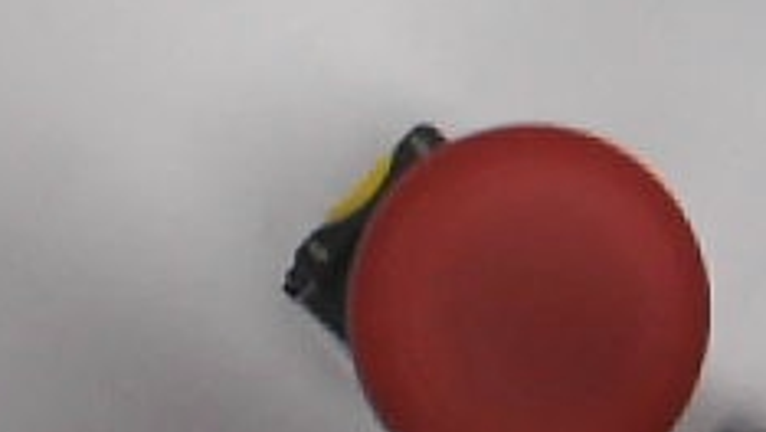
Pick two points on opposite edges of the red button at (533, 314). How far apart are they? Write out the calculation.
Actual span ≈ 3.8 cm
Opposite edges: (348, 314), (708, 314)
Apparent span = 708 - 348 = 360 px
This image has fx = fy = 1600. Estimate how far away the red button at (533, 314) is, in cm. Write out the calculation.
Depth = focal length · actual span / apparent span = 1600 · 3.8 / 360 = 16.9 cm
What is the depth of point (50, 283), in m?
0.227
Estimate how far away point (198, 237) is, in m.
0.232
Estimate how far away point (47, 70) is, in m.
0.229
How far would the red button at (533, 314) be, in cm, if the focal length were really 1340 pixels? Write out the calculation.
Depth = focal length · actual span / apparent span = 1340 · 3.8 / 360 = 14.1 cm
